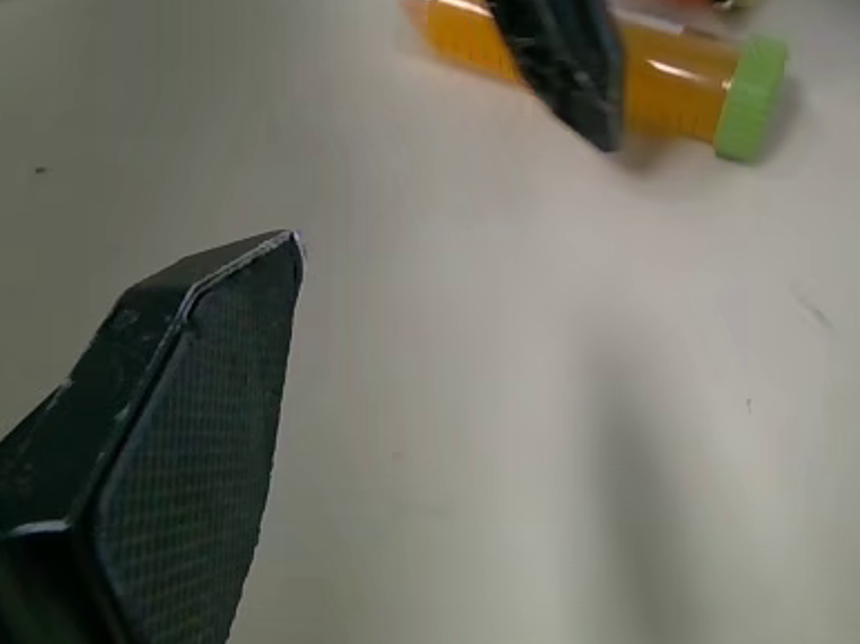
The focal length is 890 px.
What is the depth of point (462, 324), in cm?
20.1
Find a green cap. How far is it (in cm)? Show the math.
Position in the image: (760, 70)
Opposite edges: (731, 159), (770, 39)
Span in the image = √((770 − 731)² + (159 − 39)²) = 126 px
True span ≈ 3.3 cm
Distance from the camera = focal length × true span ÷ span in the image = 890 × 3.3 ÷ 126 = 23.3 cm
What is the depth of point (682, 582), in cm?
16.9
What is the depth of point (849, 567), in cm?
17.2
